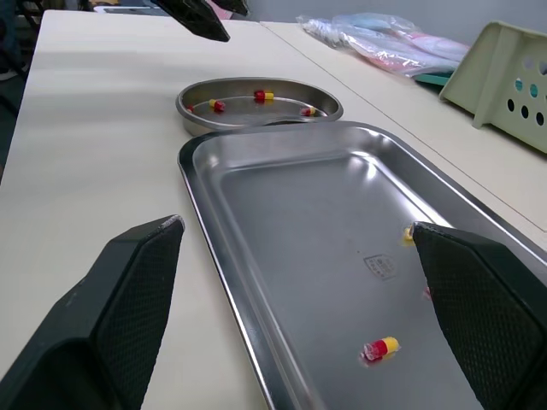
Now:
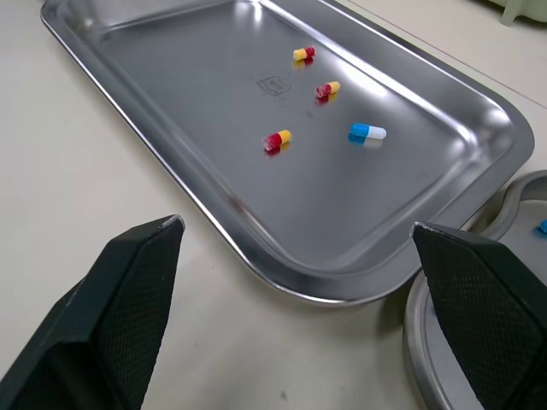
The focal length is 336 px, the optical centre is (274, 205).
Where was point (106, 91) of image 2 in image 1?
[215, 254]
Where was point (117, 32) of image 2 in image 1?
[236, 173]
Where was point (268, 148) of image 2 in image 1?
[370, 357]
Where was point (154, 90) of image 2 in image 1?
[258, 248]
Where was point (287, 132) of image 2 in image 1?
[394, 341]
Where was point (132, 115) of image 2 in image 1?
[234, 292]
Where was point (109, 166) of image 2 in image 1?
[196, 338]
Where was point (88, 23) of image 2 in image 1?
[213, 163]
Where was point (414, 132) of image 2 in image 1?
out of view
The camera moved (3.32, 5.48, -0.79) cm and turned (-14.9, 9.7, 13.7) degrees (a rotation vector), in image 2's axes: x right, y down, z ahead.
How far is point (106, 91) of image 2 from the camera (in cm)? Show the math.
Match in image 1: (215, 254)
Lens distortion: small
Without the rotation = (215, 254) rotated by (14.9, -9.7, -13.7) degrees = (158, 187)
Disparity in y = 187 - 91 = 96 px
Pixels from centre = 187 - 205 = -18 px
Depth = (focal length * move down - pixels from centre * move ahead) / disparity = (336 * 5.48 - (-18) * (-0.79)) / 96 = (1841.28 - 14.22) / 96 = 1827.06 / 96 = 19.0 cm
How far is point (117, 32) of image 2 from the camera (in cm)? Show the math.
Match in image 1: (236, 173)
Lens distortion: small
Without the rotation = (236, 173) rotated by (14.9, -9.7, -13.7) degrees = (154, 97)
Disparity in y = 97 - 32 = 65 px
Pixels from centre = 97 - 205 = -108 px
Depth = (focal length * move down - pixels from centre * move ahead) / disparity = (336 * 5.48 - (-108) * (-0.79)) / 65 = (1841.28 - 85.32) / 65 = 1755.96 / 65 = 27.0 cm
